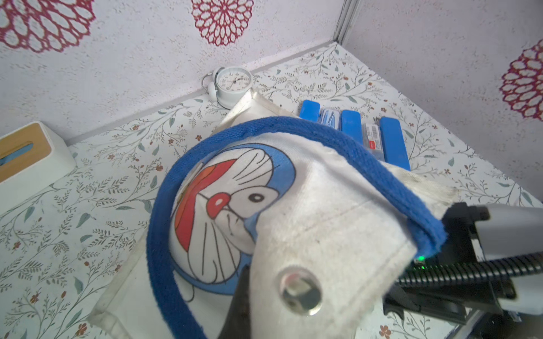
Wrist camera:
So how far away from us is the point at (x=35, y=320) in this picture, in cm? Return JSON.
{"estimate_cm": 31.2}

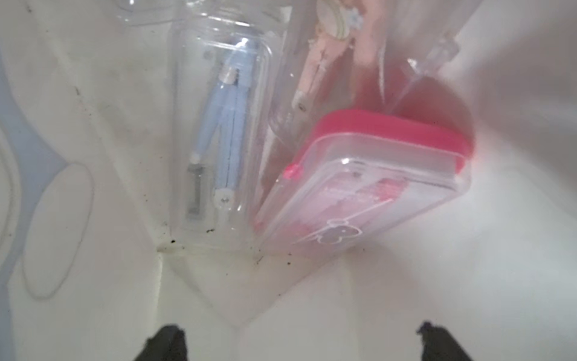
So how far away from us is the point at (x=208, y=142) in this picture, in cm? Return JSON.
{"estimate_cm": 21.0}

